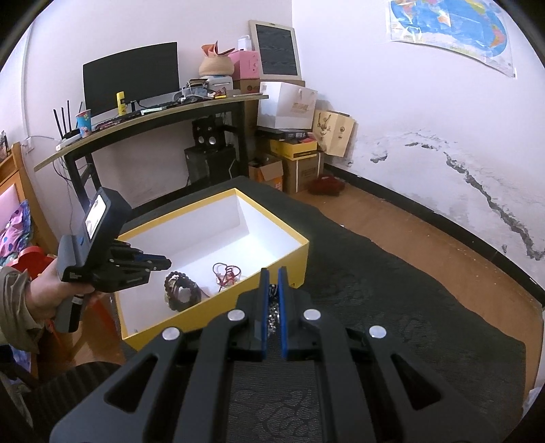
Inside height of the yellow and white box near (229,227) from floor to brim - 0.105 m
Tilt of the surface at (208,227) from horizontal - 90 degrees
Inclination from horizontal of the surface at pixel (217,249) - 3 degrees
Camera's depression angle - 36 degrees
